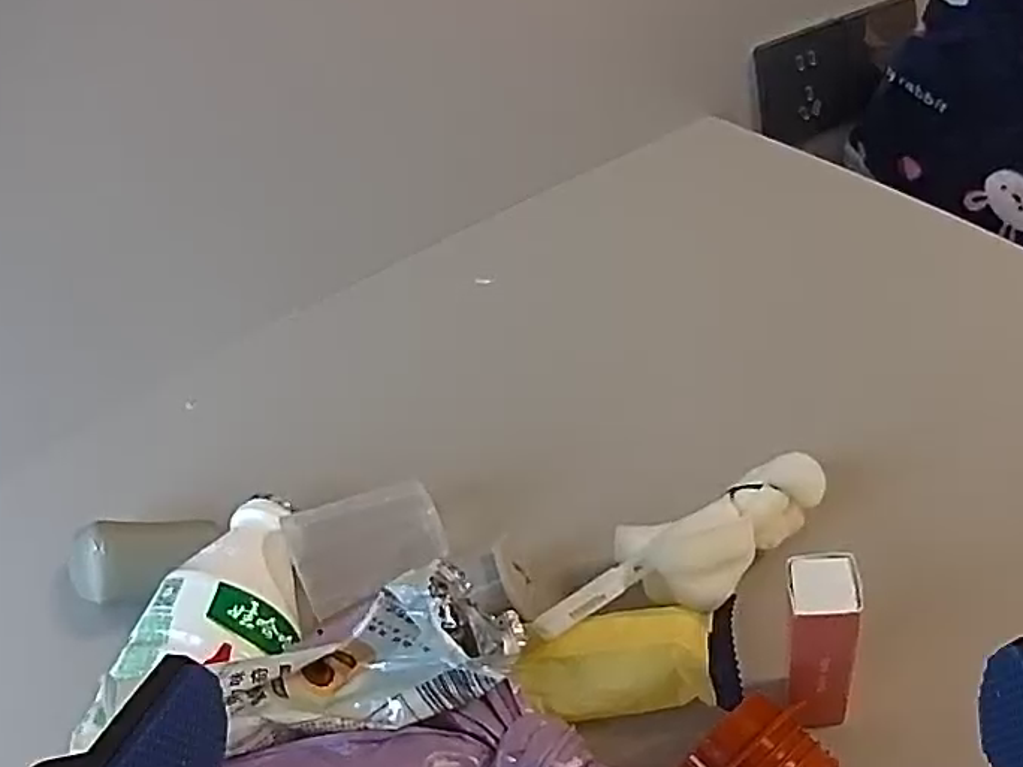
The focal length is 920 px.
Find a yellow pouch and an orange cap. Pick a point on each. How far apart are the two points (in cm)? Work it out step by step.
Yellow pouch: at (645, 658), depth: about 27.5 cm
Orange cap: at (753, 766), depth: about 22.7 cm
Difference in the image plane: about 3.2 cm
Depth difference = 27.5 - 22.7 = 4.8 cm
Distance = sqrt(difference in the image plane^2 + depth difference^2) = sqrt(3.2^2 + 4.8^2) = 5.8 cm
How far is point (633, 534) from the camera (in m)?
0.306
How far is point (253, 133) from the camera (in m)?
0.442
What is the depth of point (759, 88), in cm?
61.5
